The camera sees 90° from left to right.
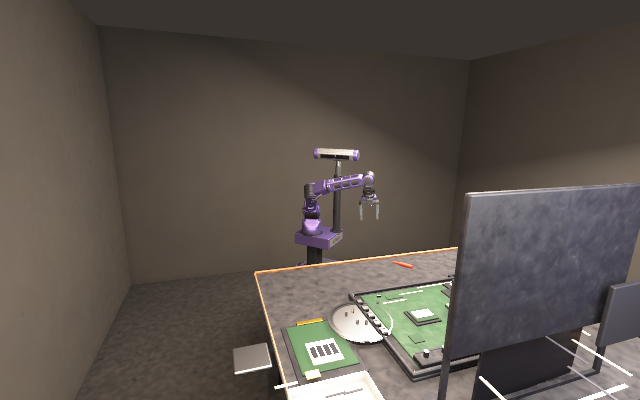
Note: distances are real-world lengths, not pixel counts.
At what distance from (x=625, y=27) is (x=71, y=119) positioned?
155.04 inches

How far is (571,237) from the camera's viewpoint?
939mm

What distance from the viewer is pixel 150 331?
250.1cm

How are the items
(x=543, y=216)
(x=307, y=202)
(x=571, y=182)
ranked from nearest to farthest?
(x=543, y=216), (x=307, y=202), (x=571, y=182)

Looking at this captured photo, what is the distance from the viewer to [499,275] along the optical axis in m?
0.882

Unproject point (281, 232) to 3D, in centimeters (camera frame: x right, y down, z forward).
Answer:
(-42.6, 36.0, 356.2)

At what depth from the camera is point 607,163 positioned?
99.75 inches

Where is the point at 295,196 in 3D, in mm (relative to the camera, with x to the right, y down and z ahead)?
(-268, -38, 3516)

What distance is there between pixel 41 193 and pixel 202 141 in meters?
1.562

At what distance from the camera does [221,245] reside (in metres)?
3.387

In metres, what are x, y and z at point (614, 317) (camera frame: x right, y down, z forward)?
(0.951, 0.379, 1.039)

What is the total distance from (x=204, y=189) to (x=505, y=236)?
113.16 inches

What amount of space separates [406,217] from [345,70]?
74.59 inches

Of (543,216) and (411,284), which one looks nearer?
(543,216)

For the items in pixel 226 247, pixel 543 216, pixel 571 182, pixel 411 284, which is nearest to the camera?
pixel 543 216

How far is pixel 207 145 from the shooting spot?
3119 mm

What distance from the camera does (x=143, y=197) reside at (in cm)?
305.0

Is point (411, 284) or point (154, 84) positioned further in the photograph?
point (154, 84)

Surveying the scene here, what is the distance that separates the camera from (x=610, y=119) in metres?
2.498

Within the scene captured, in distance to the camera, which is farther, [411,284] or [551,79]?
[551,79]

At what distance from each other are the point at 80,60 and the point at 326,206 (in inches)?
97.67

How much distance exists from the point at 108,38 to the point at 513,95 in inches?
149.75

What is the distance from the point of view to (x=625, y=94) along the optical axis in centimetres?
239.9
